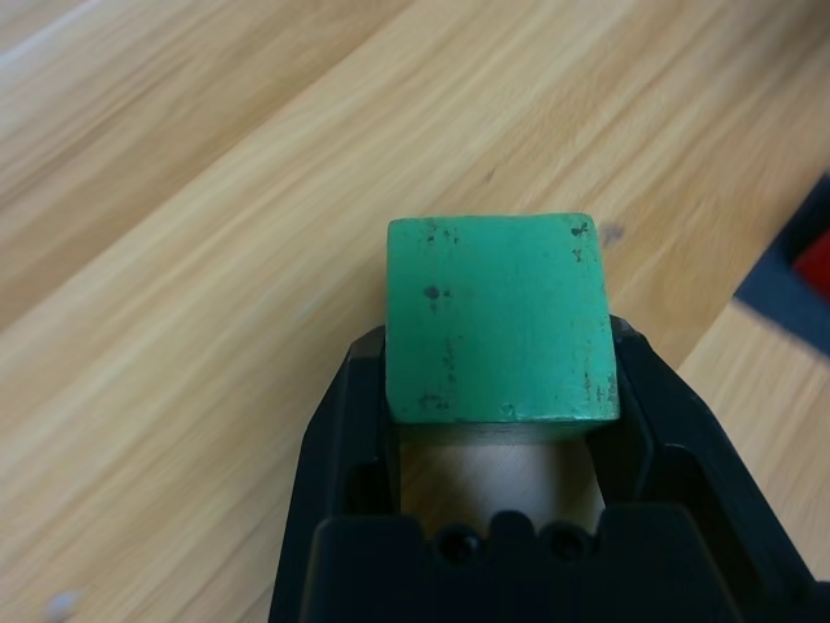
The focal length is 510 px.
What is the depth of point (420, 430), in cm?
10.2
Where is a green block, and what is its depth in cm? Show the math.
Pixel: (499, 319)
Endpoints: (386, 331), (609, 325)
Apparent size = √((609 - 386)² + (331 - 325)²) = 223 px
True size ≈ 4.3 cm
Depth = focal length · true size / apparent size = 510 · 4.3 / 223 = 9.8 cm
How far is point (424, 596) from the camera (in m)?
0.055
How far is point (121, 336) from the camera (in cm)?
15.4
